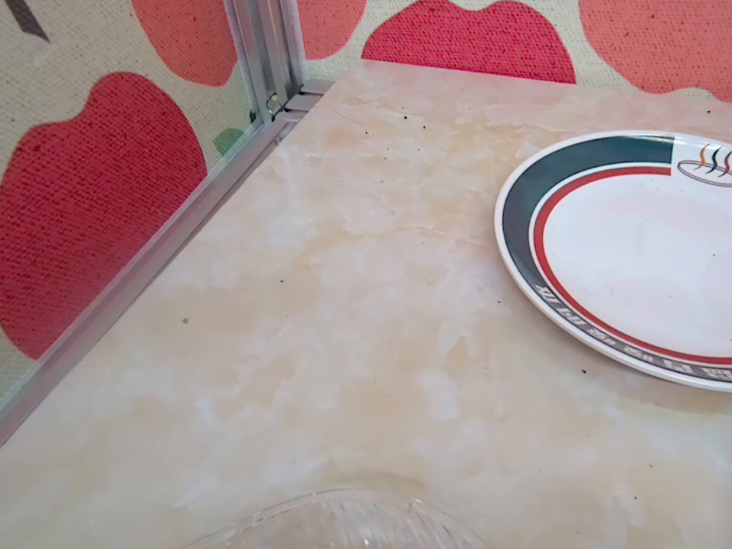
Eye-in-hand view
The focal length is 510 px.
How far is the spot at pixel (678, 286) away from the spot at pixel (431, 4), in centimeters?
roughly 28.3 cm
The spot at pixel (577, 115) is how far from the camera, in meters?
0.362 m or so.
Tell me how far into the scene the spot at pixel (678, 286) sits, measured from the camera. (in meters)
0.235 m.
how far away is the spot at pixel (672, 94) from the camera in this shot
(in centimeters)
The depth is 37.2 cm.
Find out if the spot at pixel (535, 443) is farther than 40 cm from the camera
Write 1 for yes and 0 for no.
0
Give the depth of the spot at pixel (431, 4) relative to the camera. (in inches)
Looks like 16.2 in.
